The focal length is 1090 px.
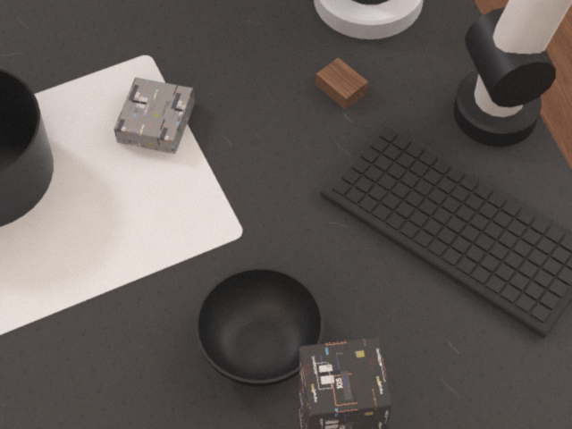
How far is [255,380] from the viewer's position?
1.102 metres

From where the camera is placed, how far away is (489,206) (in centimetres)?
125.0

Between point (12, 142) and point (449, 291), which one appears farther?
point (12, 142)

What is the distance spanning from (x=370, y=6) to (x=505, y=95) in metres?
0.246

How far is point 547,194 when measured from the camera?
1278 millimetres

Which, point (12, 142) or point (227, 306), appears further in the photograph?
point (12, 142)

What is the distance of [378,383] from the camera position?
937mm

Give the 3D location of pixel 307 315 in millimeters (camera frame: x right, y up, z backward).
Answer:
(23, -108, -1172)

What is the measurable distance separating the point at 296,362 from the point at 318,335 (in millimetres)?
39

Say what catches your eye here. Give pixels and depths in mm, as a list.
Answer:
- box [155,115]: 1305 mm

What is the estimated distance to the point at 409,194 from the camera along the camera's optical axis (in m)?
1.259

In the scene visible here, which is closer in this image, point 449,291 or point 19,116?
point 449,291

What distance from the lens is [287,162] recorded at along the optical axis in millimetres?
1304

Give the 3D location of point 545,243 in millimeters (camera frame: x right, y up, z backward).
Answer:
(290, -32, -1223)

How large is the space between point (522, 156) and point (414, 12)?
241 millimetres

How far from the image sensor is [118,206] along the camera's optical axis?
1272 mm

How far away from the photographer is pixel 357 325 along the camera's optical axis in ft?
3.902

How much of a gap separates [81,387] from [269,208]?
296 millimetres
